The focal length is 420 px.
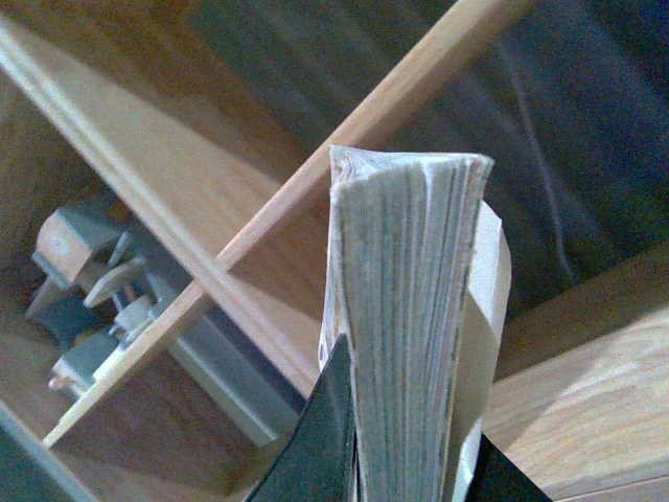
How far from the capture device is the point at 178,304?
17.08 inches

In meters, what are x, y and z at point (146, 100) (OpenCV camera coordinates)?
(-0.204, -0.169, 0.449)

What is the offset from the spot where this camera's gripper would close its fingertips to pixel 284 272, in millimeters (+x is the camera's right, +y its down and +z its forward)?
(-61, -5, 346)

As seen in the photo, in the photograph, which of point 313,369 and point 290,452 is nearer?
point 290,452

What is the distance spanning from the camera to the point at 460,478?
60mm

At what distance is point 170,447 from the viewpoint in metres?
0.850

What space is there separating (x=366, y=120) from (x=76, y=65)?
32.8cm

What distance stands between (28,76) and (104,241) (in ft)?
0.771

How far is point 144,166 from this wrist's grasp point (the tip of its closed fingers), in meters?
0.371

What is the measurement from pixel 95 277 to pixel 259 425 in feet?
2.002

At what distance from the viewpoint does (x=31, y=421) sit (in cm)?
71.6

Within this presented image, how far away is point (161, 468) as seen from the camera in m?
0.817

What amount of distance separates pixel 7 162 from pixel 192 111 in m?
0.310

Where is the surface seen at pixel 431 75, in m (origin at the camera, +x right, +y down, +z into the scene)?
(0.064, -0.119, 0.274)

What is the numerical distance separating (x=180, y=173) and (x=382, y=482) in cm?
41.2

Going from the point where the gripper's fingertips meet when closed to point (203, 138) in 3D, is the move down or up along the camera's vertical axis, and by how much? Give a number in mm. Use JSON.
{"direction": "up", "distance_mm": 158}

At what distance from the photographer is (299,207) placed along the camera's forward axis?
0.347 metres

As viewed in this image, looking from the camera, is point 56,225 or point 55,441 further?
point 55,441

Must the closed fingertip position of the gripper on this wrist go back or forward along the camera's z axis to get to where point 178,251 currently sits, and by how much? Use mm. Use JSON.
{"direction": "forward", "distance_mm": 300}

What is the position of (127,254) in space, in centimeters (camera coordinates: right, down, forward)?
(-29.3, -0.2, 58.5)

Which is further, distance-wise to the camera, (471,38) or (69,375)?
(69,375)

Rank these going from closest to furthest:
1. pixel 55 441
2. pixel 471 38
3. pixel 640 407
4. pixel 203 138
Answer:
pixel 471 38 < pixel 640 407 < pixel 203 138 < pixel 55 441

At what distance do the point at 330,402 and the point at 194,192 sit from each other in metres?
0.390

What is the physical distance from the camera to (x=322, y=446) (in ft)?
0.209

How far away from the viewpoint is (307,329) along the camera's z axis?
16.70 inches

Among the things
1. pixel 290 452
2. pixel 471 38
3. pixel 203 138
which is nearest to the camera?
pixel 290 452

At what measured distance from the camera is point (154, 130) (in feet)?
1.421
